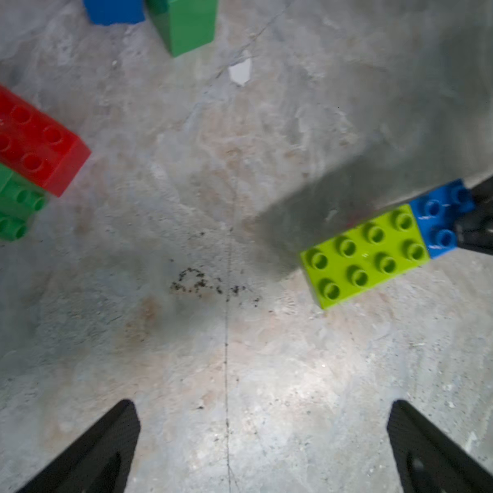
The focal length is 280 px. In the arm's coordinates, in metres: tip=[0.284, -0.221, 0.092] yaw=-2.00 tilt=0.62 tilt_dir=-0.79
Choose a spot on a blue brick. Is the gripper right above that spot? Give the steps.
Blue brick: at (447, 202)
Spot straight below the gripper: (230, 350)
Gap right in the image ~ 0.108 m
Gap up in the image ~ 0.080 m
Image right, in the arm's axes = (cos(yaw), sin(yaw)) = (cos(-2.00), sin(-2.00)) = (-0.416, -0.909)
Image up, in the arm's axes = (-sin(yaw), cos(yaw)) = (0.909, -0.416)
Move = gap right * image right + gap up * image up = 0.108 * (-0.416, -0.909) + 0.080 * (0.909, -0.416) = (0.028, -0.131) m
Goal = tip + move = (0.284, -0.221) + (0.028, -0.131) = (0.312, -0.352) m
Length of the move = sqrt(0.028**2 + (-0.131)**2) = 0.134 m
Lined up (within 0.02 m)? 0.134 >= 0.02, so no
